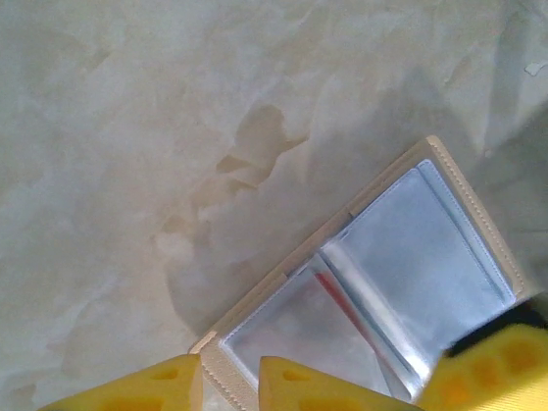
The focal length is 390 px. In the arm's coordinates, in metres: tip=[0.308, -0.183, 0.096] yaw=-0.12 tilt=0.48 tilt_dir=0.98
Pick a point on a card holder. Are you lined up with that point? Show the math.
Card holder: pixel (391, 281)
Going straight down, the gripper lands at: (188, 305)
Gap right in the picture ≈ 0.098 m
Gap up in the picture ≈ 0.010 m
Picture right, in the arm's axes = (cos(yaw), sin(yaw)) = (cos(-0.12), sin(-0.12)) = (0.993, -0.120)
Picture up, in the arm's axes = (-sin(yaw), cos(yaw)) = (0.120, 0.993)
Move = gap right · picture right + gap up · picture up = 0.098 · (0.993, -0.120) + 0.010 · (0.120, 0.993) = (0.099, -0.002) m
Target = tip + move = (0.308, -0.183) + (0.099, -0.002) = (0.407, -0.185) m
Distance to move = √(0.099² + (-0.002)²) = 0.099 m
Lined up (within 0.02 m)? 0.099 ≥ 0.02, so no
